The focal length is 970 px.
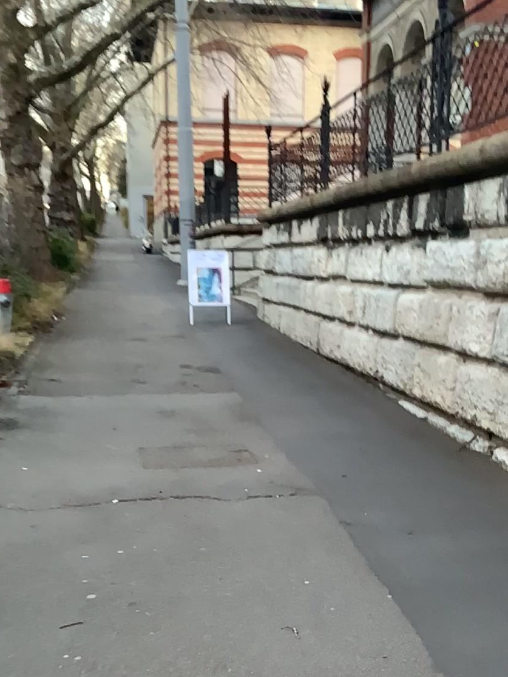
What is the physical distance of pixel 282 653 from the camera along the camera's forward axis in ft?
11.0

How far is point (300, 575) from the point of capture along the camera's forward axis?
13.5ft

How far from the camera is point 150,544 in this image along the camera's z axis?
4.52 metres

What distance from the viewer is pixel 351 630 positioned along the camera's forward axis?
139 inches

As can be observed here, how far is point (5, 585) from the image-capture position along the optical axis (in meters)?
4.03

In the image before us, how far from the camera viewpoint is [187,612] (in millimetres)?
3740
